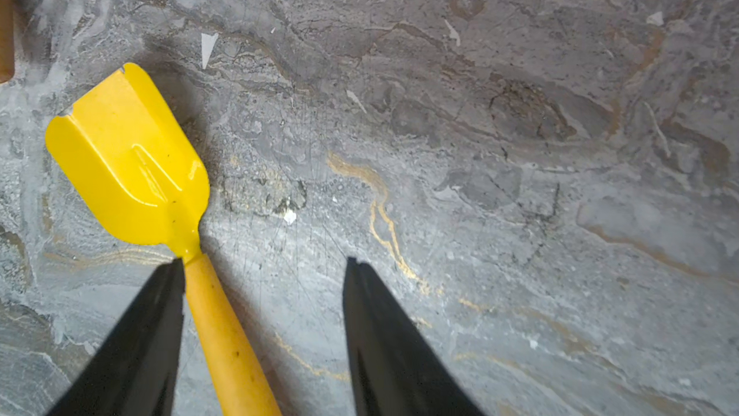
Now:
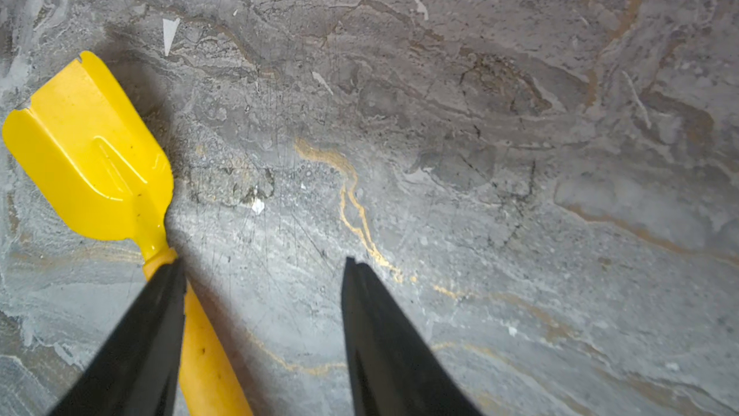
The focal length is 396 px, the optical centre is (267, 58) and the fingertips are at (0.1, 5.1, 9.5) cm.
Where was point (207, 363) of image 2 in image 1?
[241, 366]
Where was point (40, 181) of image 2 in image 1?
[79, 185]
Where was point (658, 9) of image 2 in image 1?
[680, 45]
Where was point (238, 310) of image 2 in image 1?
[267, 316]
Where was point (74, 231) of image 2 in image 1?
[109, 234]
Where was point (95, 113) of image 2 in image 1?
[134, 122]
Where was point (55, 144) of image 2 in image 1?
[94, 150]
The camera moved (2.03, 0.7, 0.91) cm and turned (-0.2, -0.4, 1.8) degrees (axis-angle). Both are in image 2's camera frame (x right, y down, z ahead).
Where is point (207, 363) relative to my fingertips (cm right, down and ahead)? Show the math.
Same point in image 1: (241, 366)
Lens distortion: small
With the camera's turn undone = (241, 366) rotated by (0.2, 0.4, -1.8) degrees = (253, 364)
Shift in x = 253 - 207 = 46 px
Pixels from centre = 253 - 267 = -14 px
Depth = (focal length * move right - pixels from centre * move ahead) / shift = (396 * 2.03 - (-14) * 0.91) / 46 = (803.88 - (-12.74)) / 46 = 816.62 / 46 = 17.8 cm
Right of the camera: about -2.7 cm
Down from the camera: about 12.8 cm
Offset = (right, down, depth) - fingertips = (-2.7, 12.8, 17.8) - (0.1, 5.1, 9.5) = (-2.8, 7.7, 8.3) cm
Between the fingers? no
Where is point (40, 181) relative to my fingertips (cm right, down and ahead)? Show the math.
Same point in image 1: (79, 185)
Lens distortion: small
With the camera's turn undone = (79, 185) rotated by (0.2, 0.4, -1.8) degrees = (87, 189)
Shift in x = 87 - 40 = 47 px
Pixels from centre = 87 - 267 = -180 px
Depth = (focal length * move right - pixels from centre * move ahead) / shift = (396 * 2.03 - (-180) * 0.91) / 47 = (803.88 - (-163.8)) / 47 = 967.68 / 47 = 20.6 cm
Right of the camera: about -11.8 cm
Down from the camera: about 6.0 cm
Offset = (right, down, depth) - fingertips = (-11.8, 6.0, 20.6) - (0.1, 5.1, 9.5) = (-11.9, 0.9, 11.1) cm
Between the fingers? no
